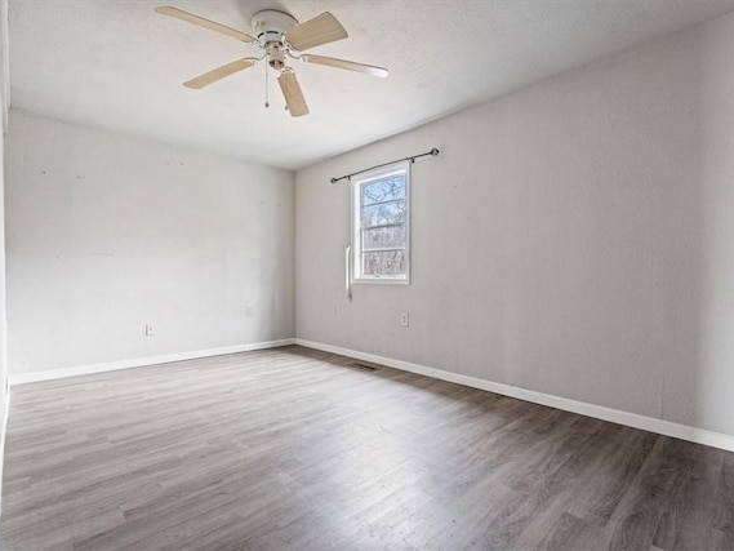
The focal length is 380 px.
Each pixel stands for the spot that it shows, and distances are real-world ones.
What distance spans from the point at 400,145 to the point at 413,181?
463 mm

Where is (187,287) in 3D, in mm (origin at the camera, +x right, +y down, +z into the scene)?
(-2113, 138, 4569)

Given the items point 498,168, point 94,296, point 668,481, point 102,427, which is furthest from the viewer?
point 94,296

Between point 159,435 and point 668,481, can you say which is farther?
point 159,435

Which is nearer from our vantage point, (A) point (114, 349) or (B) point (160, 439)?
(B) point (160, 439)

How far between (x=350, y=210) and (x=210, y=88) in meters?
2.00

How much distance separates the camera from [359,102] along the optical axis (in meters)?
3.27

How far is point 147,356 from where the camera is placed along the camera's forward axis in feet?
14.0

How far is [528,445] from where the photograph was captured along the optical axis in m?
2.12

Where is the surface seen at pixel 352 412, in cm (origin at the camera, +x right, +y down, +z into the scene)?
(-10, 98, 271)

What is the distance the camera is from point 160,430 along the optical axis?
2449 millimetres

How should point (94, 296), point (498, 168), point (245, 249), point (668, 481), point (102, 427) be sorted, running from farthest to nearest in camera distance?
point (245, 249), point (94, 296), point (498, 168), point (102, 427), point (668, 481)

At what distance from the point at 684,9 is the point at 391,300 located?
3.11 metres

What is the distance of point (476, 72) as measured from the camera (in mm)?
2733

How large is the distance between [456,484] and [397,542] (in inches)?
18.8

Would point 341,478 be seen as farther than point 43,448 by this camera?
No

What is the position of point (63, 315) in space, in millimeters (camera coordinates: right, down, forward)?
(-2944, 390, 3817)

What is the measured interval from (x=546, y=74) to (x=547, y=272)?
58.0 inches

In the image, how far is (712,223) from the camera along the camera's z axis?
2.08 meters

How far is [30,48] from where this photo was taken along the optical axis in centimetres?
257

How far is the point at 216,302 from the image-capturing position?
4.78 meters

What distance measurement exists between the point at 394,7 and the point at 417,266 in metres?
2.24

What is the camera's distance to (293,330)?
5515mm
